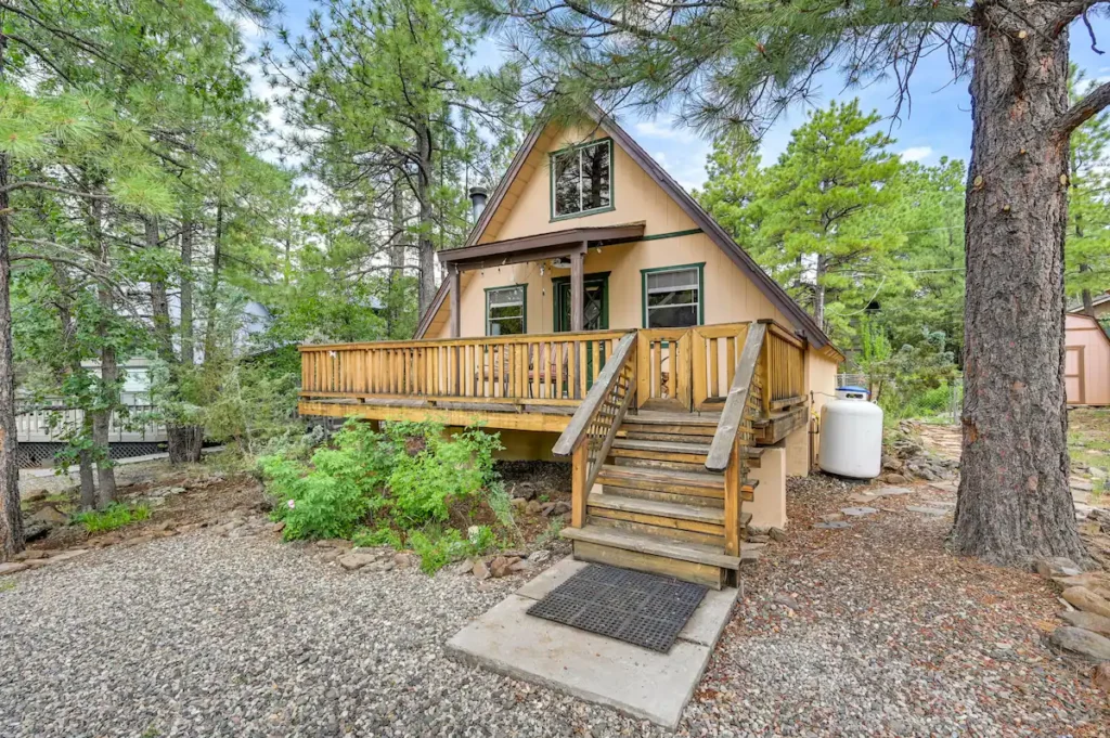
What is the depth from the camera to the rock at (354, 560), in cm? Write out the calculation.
Edges: (337, 560), (376, 560)
Real span across the view ≈ 36.6 cm
Span in the image = 376 − 337 = 39 px
Focal length ≈ 500 px
Depth = focal length × real span / span in the image = 500 × 36.6 / 39 = 469.2 cm
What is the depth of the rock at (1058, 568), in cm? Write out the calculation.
Edges: (1035, 568), (1078, 565)
Real span across the view ≈ 33.0 cm
Span in the image = √((1078 − 1035)² + (568 − 565)²) = 43 px
Depth = focal length × real span / span in the image = 500 × 33.0 / 43 = 383.7 cm
